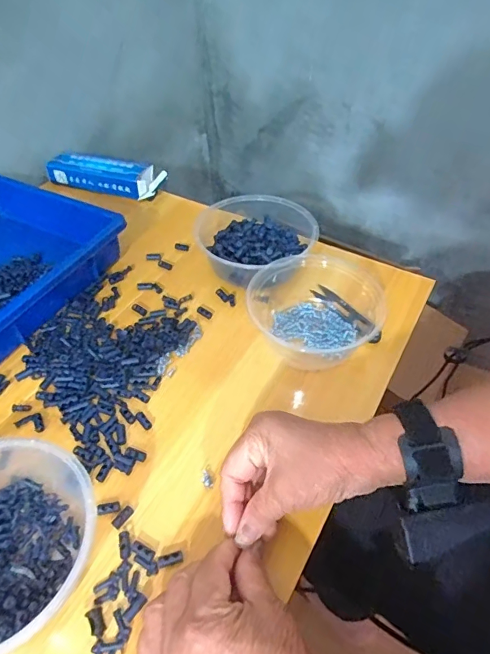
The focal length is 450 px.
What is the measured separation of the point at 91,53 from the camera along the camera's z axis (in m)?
0.741

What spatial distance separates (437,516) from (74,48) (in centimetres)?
79.5

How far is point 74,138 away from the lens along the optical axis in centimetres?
74.4

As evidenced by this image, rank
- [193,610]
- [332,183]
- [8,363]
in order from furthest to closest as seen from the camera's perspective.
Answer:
[332,183], [8,363], [193,610]

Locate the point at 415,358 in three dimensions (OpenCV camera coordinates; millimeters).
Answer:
(368, 67, 978)

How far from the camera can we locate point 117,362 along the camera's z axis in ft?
1.516

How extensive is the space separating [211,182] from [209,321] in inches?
27.60

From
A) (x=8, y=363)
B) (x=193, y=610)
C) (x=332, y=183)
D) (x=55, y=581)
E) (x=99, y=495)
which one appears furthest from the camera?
(x=332, y=183)

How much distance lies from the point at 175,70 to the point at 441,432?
0.879m

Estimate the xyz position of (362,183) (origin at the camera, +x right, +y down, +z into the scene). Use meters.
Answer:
(0.248, -0.302, 0.956)

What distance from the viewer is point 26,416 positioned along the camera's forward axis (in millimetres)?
430

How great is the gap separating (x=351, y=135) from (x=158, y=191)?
0.431 m

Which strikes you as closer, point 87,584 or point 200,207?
point 87,584

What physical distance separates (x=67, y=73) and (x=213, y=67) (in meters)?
0.344

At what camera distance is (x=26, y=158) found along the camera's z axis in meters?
0.685

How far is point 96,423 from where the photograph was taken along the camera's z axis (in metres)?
0.420

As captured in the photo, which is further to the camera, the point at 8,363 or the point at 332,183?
the point at 332,183

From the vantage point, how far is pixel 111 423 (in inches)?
16.49

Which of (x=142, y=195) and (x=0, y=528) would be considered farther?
(x=142, y=195)

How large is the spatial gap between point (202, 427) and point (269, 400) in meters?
0.069

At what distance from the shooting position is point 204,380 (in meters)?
0.462

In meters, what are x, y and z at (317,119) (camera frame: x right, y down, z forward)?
(0.144, -0.413, 0.904)

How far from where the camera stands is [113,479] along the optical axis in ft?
1.260
